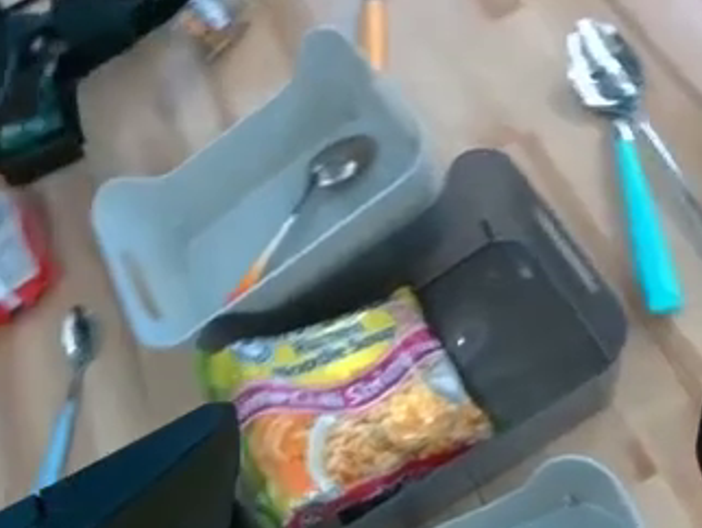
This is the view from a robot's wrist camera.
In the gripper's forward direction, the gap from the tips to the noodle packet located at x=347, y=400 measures 22.2 centimeters.
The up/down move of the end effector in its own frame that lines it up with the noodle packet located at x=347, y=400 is 10.8 centimeters down.
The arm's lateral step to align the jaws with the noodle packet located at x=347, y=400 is 4.6 centimeters left.
